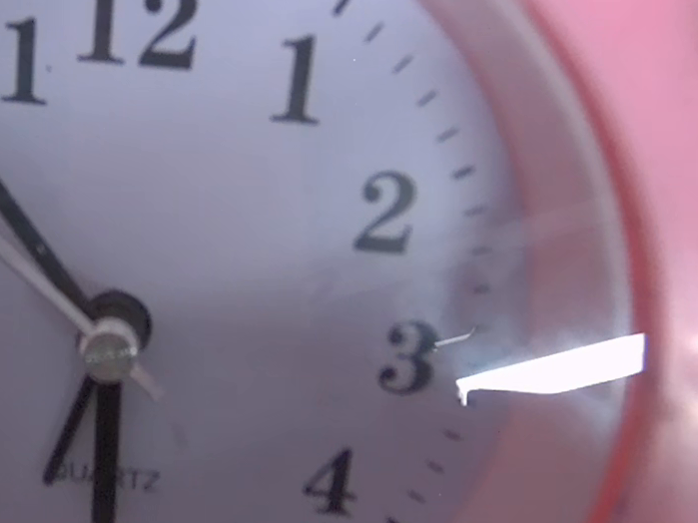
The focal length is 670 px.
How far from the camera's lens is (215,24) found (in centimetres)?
5.7

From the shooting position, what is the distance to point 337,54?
0.196 feet

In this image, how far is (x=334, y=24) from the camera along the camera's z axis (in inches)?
2.31

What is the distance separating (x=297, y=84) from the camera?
0.060m

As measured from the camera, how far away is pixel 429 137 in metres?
0.063
